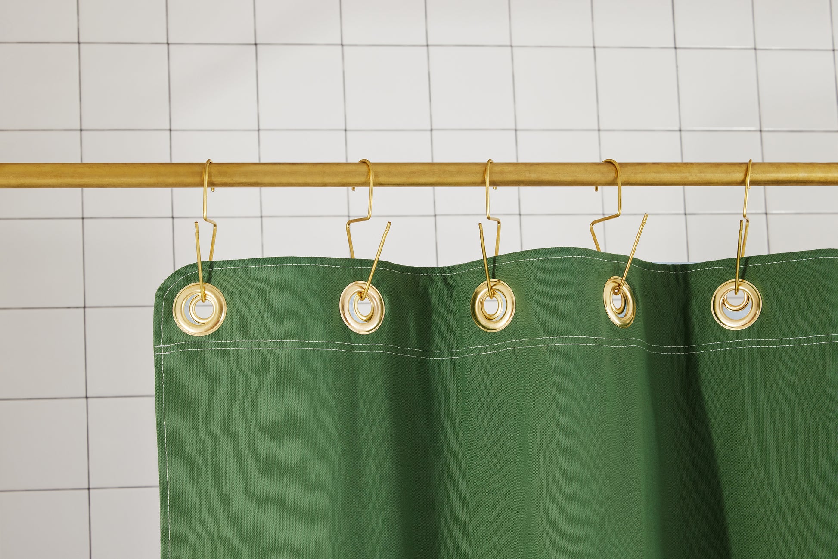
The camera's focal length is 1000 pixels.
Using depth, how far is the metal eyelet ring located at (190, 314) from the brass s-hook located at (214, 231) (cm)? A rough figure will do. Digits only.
6
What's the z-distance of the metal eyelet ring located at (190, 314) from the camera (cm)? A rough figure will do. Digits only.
64
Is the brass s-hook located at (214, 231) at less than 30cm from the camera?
No.
